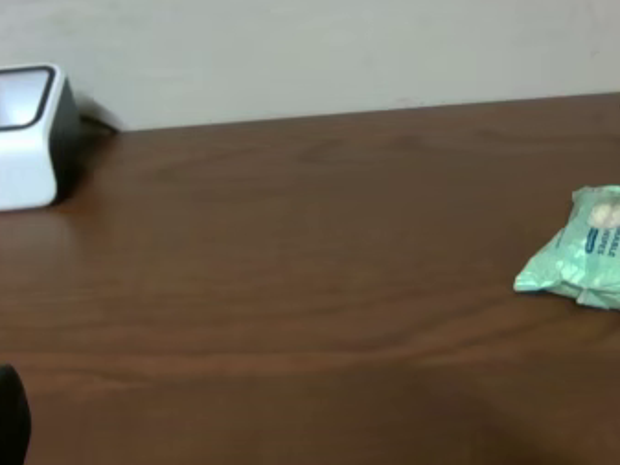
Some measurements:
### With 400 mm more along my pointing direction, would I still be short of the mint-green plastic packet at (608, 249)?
No.

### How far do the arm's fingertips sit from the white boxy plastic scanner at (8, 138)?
448 mm.

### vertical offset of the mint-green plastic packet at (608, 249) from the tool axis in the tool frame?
Down 101 mm.

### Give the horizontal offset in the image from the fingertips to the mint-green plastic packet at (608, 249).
Right 168 mm.

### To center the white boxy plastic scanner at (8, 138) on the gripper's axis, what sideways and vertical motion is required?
Left 247 mm, down 74 mm.

